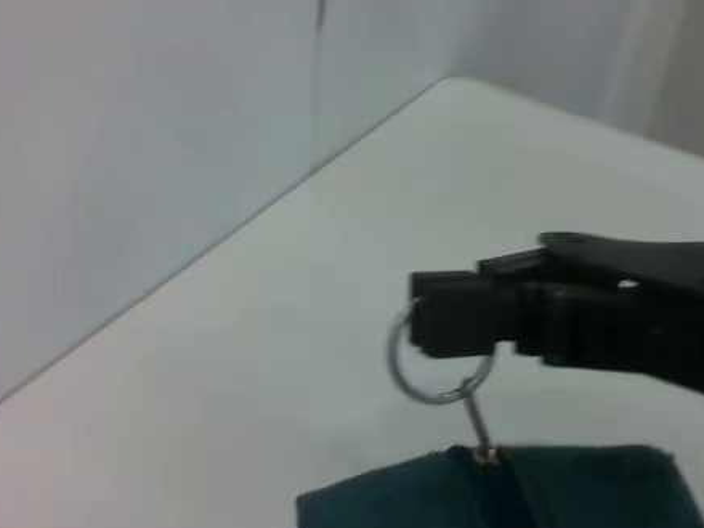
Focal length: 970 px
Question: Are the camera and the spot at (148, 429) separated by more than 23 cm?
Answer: Yes.

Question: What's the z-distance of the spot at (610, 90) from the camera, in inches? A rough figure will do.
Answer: 46 in.

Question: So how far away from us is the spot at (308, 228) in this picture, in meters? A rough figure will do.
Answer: 0.59 m.

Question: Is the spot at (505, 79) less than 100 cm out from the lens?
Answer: Yes.

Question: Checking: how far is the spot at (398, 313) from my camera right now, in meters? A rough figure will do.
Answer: 0.53 m.

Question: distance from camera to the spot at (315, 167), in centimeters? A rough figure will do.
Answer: 63 cm.

